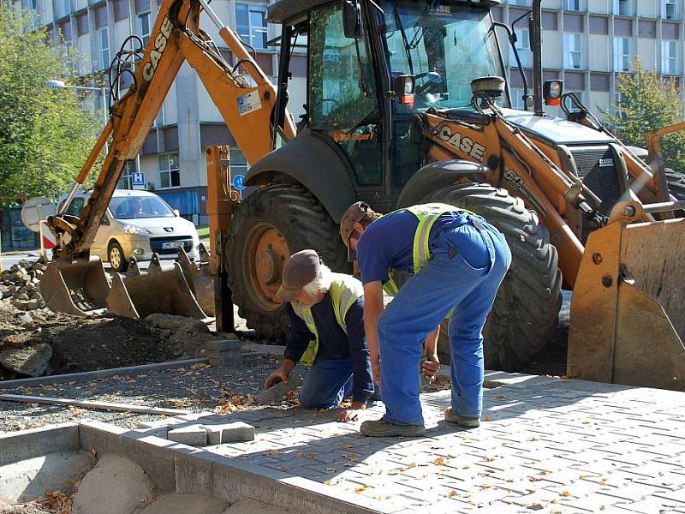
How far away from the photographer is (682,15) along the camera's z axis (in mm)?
50625

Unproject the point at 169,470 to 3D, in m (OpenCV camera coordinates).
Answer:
(-0.96, 1.19, 5.27)

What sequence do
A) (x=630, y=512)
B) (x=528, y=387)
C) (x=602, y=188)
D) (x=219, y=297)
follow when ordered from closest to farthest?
1. (x=630, y=512)
2. (x=528, y=387)
3. (x=602, y=188)
4. (x=219, y=297)

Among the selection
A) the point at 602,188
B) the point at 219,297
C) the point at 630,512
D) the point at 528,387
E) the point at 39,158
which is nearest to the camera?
the point at 630,512

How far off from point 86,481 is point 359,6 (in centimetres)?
448

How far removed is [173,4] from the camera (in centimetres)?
1148

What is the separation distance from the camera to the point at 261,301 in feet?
33.1

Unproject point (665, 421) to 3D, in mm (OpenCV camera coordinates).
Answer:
(1869, 953, 5492)

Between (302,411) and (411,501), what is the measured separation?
7.30ft

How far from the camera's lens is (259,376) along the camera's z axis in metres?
8.11

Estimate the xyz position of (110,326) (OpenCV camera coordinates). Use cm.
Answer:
(-247, 74, 1009)

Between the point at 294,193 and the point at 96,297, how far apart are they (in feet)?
14.9

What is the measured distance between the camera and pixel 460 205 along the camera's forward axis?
7.34 m

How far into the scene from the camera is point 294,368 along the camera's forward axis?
816 centimetres

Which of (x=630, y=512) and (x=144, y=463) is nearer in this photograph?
(x=630, y=512)

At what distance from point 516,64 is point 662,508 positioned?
21.3 feet

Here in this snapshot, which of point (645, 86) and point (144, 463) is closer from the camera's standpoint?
point (144, 463)

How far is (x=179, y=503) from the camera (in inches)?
201

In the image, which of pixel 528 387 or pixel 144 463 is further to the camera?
pixel 528 387

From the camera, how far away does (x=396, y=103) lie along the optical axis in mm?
8680

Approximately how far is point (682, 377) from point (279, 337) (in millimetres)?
4460

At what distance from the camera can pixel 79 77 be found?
38.0 metres

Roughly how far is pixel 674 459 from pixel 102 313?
844 centimetres
